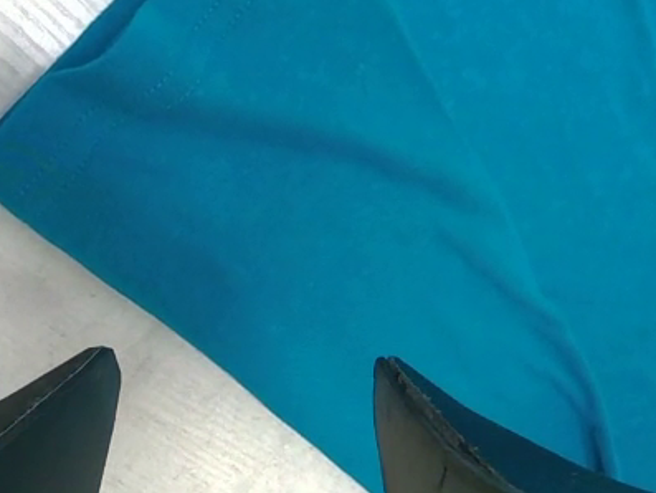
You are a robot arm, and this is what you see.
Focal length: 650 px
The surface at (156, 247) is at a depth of 19cm.
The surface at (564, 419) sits 33cm from the camera.
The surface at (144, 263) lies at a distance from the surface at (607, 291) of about 22cm.
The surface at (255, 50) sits 19cm from the camera.
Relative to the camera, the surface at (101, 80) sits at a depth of 17cm.
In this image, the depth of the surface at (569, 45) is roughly 26cm.
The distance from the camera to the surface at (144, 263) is 19cm.
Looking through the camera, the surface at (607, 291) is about 31cm away.
